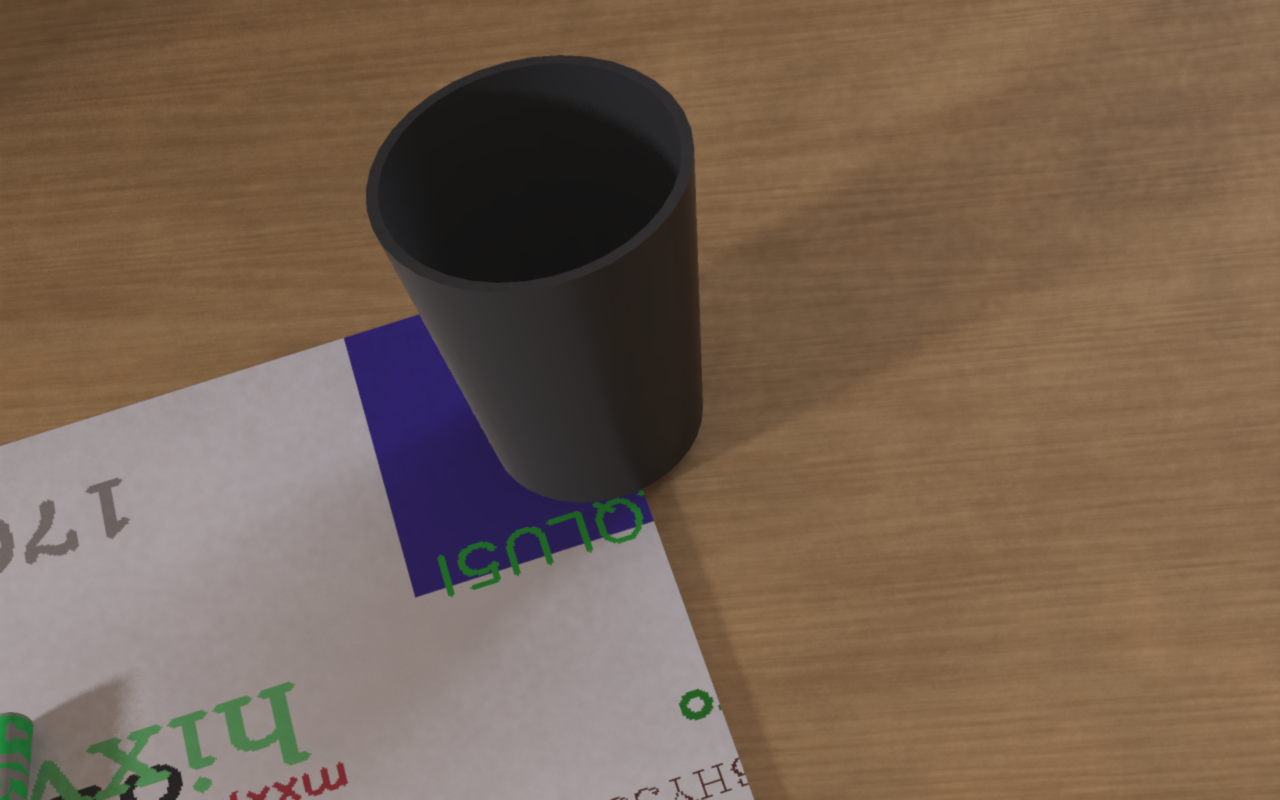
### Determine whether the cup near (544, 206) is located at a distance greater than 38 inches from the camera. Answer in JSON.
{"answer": false}

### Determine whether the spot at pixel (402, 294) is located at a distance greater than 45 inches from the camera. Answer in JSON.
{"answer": false}

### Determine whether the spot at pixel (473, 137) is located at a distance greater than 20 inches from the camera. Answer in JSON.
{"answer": true}

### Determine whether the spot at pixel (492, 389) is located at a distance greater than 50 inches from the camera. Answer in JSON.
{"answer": false}

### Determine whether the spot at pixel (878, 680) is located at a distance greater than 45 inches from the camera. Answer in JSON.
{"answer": false}

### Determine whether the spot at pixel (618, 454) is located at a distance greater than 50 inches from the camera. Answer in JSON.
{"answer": false}

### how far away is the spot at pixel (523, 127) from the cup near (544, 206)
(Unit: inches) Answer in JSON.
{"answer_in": 1.0}

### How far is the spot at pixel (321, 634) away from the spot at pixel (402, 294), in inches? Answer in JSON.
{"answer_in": 4.7}

